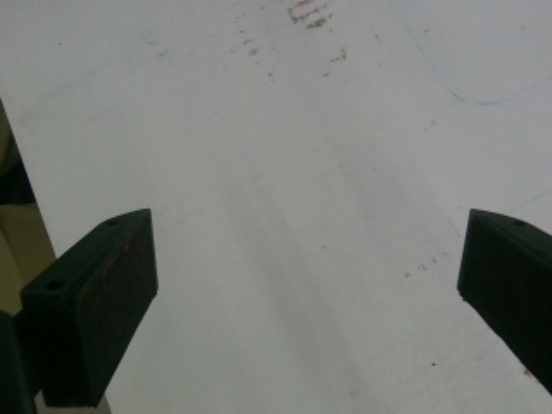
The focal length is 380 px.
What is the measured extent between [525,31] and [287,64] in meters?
0.186

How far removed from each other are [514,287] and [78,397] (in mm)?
89

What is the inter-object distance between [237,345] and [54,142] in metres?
0.192

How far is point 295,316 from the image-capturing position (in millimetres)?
240

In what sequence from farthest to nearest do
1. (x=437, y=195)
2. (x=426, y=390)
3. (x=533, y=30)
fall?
(x=533, y=30)
(x=437, y=195)
(x=426, y=390)

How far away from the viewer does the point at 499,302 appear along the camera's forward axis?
8.5 cm

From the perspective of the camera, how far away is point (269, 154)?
0.868ft

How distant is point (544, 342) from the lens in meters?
0.073

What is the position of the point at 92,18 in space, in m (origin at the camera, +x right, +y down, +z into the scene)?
(-0.143, -0.147, 0.287)

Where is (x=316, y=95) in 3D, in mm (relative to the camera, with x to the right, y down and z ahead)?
(30, -81, 275)

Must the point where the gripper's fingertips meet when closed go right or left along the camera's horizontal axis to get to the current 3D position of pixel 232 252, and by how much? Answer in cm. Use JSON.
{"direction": "left", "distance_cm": 3.7}

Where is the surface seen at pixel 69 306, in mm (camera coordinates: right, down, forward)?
(-34, 17, 62)

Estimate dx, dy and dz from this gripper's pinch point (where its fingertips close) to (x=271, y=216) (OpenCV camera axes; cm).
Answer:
(-1.1, 0.0, 14.2)

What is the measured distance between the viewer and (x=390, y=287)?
245mm

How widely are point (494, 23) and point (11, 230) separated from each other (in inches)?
18.02

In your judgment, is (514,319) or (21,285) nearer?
(514,319)

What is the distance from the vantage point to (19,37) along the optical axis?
28.3 centimetres

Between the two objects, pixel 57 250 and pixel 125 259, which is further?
pixel 57 250

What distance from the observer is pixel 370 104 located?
274 millimetres

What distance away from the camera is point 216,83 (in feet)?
0.906

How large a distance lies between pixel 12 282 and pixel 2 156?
0.176 meters

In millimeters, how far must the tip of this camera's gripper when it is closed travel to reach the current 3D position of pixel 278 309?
142

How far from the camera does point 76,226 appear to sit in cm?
25.2

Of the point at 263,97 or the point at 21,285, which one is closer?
the point at 263,97

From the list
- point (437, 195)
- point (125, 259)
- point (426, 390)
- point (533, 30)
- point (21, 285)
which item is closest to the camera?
point (125, 259)

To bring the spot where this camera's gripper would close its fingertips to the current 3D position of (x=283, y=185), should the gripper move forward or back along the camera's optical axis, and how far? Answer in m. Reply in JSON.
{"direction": "forward", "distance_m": 0.147}

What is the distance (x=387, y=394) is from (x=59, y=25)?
352 millimetres
